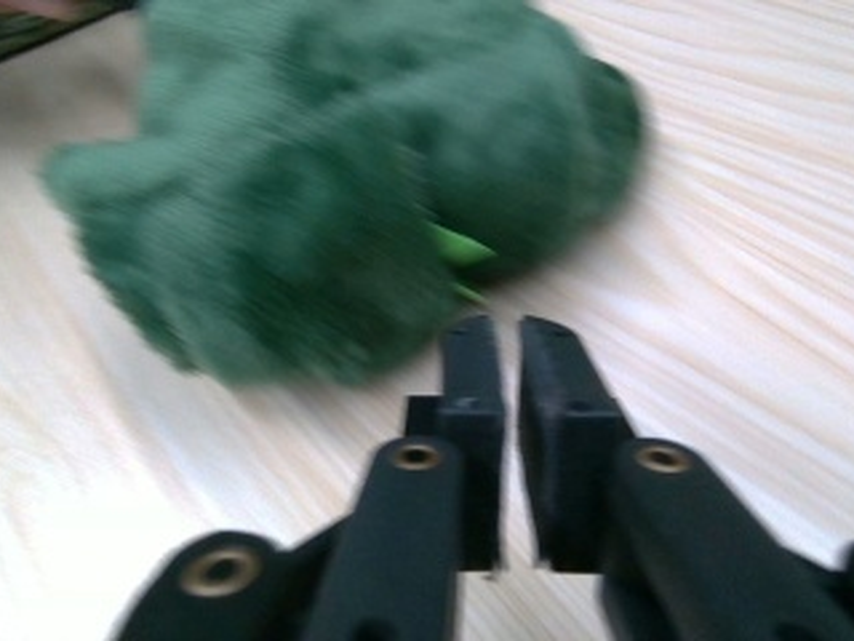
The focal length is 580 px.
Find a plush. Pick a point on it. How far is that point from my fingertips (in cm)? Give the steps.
Where the fingertips would meet: pixel (493, 354), depth ≈ 11.2 cm
Plush: pixel (321, 201), depth ≈ 12.6 cm
Forward = object depth − fingertip depth = 12.6 − 11.2 = 1.4 cm
Right of the fingertips ≈ -3.6 cm
Down from the fingertips ≈ -3.2 cm
Total distance = √(forward² + right² + down²) = √(1.4² + (-3.6)² + (-3.2)²) = 5.0 cm
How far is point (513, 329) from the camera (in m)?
0.169
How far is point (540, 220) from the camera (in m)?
0.155
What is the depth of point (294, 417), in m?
0.160
